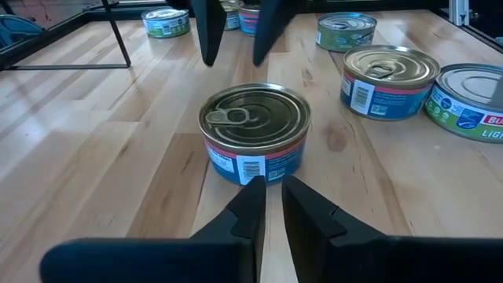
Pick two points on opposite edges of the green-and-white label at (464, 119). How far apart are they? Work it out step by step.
Actual size: about 2.3 cm
Opposite edges: (459, 132), (470, 106)
Apparent size = sqrt((470 - 459)^2 + (132 - 106)^2) = 28 px
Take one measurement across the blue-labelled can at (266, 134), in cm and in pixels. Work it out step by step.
Actual size: about 7.1 cm
Opposite edges: (203, 134), (306, 134)
Apparent size = 306 - 203 = 103 px
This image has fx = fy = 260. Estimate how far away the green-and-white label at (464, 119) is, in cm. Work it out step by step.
Depth = focal length * actual size / apparent size = 260 * 2.3 / 28 = 21.4 cm
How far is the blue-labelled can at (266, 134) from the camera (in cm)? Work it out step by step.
Depth = focal length * actual size / apparent size = 260 * 7.1 / 103 = 17.9 cm
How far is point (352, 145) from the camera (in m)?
0.22
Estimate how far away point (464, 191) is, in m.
0.18
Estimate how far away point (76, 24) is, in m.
0.54
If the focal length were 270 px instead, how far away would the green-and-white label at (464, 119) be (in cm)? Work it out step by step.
Depth = focal length * actual size / apparent size = 270 * 2.3 / 28 = 22.2 cm
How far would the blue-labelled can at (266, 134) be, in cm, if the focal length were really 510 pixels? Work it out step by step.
Depth = focal length * actual size / apparent size = 510 * 7.1 / 103 = 35.2 cm
